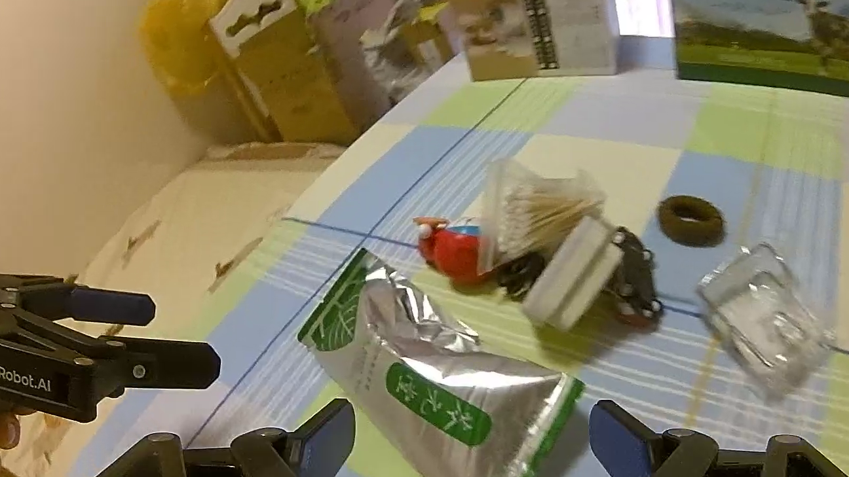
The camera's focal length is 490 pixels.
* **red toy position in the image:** (457, 250)
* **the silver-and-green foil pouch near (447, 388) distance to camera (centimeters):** 23.8
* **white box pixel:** (575, 273)
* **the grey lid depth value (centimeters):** grey lid not visible
